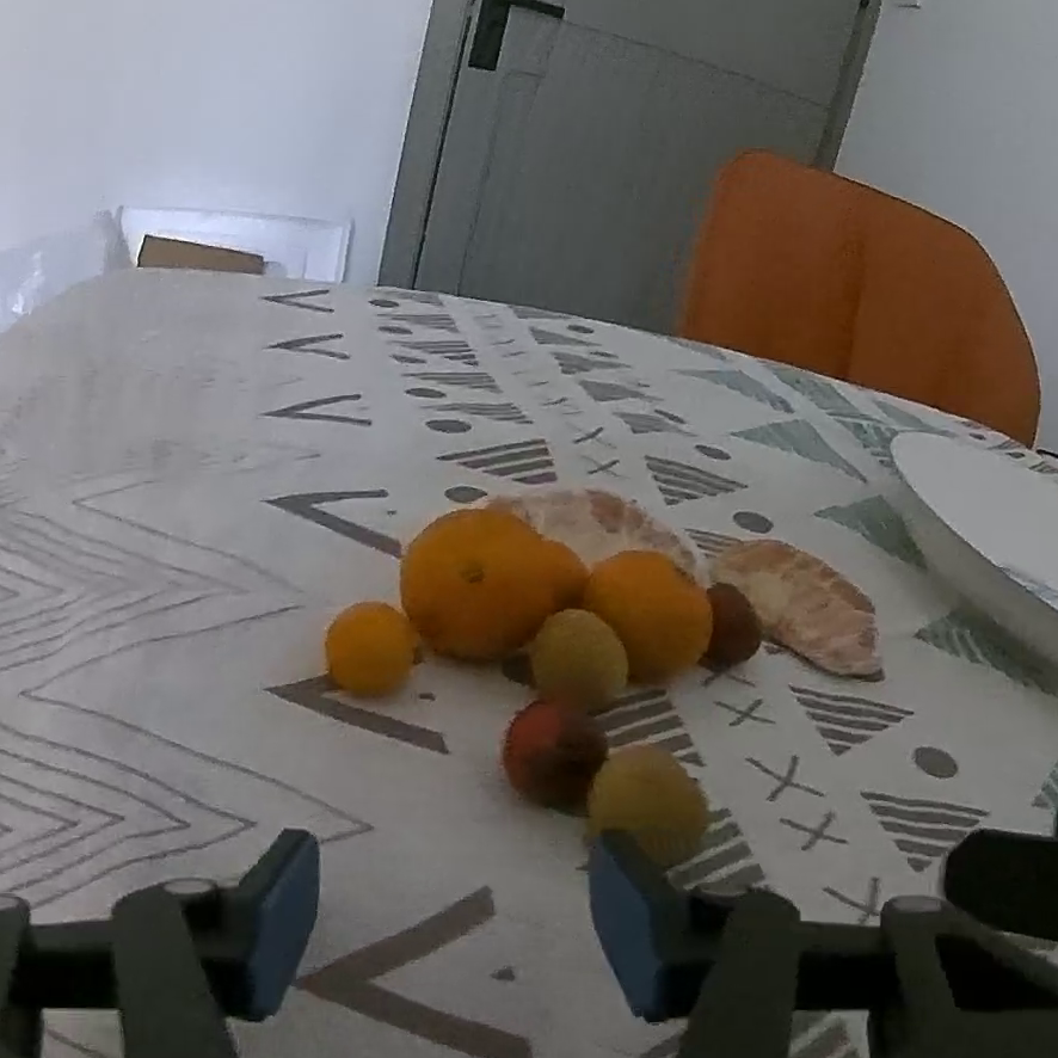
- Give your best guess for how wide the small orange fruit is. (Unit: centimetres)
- approximately 2.4 centimetres
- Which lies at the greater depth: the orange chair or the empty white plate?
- the orange chair
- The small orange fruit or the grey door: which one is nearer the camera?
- the small orange fruit
